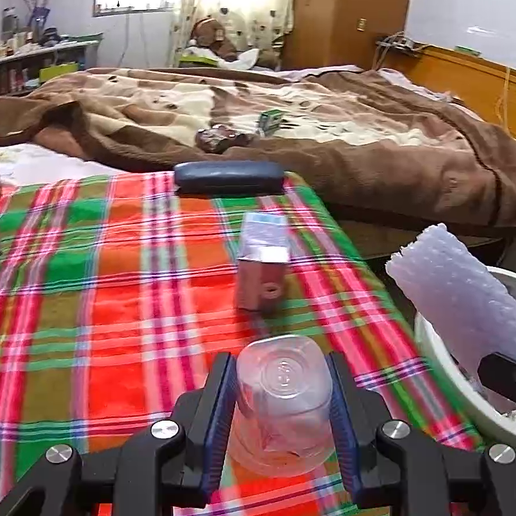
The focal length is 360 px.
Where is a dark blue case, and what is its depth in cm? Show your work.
Position in the image: (228, 176)
Opposite edges: (174, 179), (284, 179)
Size in the image = 284 - 174 = 110 px
Actual size ≈ 14.2 cm
Depth = focal length * actual size / size in the image = 360 * 14.2 / 110 = 46.5 cm
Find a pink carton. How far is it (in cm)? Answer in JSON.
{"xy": [260, 269], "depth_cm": 25.7}
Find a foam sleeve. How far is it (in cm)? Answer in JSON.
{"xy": [467, 303], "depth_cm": 15.9}
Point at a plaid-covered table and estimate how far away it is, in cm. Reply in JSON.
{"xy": [54, 326], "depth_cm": 24.0}
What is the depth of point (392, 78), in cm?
171.1
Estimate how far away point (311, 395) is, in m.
0.10
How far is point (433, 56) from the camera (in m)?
1.64
